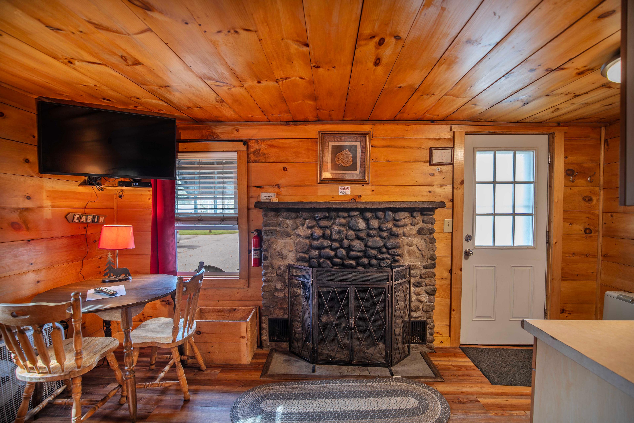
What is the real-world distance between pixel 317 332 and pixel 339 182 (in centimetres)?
141

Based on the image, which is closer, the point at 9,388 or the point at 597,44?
the point at 597,44

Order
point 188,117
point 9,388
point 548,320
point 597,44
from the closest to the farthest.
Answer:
point 548,320
point 597,44
point 9,388
point 188,117

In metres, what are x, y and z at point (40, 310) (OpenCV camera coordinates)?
(-1.40, 0.50, 1.24)

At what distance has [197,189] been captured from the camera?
2.55 metres

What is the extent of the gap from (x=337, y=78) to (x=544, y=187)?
2.35 m

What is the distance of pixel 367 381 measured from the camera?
76.1 inches

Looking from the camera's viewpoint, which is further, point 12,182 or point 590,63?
point 12,182

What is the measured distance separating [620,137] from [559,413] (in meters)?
0.99

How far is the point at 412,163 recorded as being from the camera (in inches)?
96.3

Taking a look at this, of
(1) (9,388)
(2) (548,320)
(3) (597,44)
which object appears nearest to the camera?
(2) (548,320)

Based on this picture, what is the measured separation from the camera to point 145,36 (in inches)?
49.2

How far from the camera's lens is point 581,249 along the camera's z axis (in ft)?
7.95

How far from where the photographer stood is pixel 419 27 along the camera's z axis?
3.81 feet

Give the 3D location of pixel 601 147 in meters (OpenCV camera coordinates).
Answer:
(2.77, -0.62, 2.38)

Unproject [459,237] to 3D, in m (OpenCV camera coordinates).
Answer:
(1.41, 0.26, 2.42)

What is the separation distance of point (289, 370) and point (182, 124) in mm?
2541

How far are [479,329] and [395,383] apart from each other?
1177 millimetres

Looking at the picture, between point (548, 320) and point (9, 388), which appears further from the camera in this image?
point (9, 388)

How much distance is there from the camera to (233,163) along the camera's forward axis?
8.30 ft

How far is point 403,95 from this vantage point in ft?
6.12

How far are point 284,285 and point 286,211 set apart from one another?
720 millimetres

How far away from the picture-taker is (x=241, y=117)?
92.5 inches
